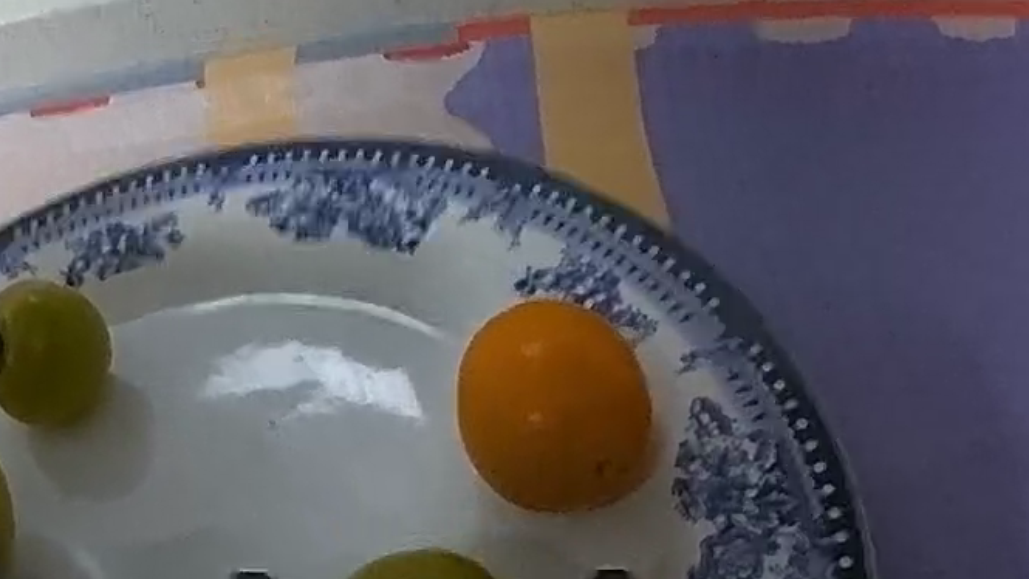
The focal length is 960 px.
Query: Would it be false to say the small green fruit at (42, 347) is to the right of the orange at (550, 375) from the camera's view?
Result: Yes
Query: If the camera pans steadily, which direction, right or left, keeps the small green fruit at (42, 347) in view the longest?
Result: Left
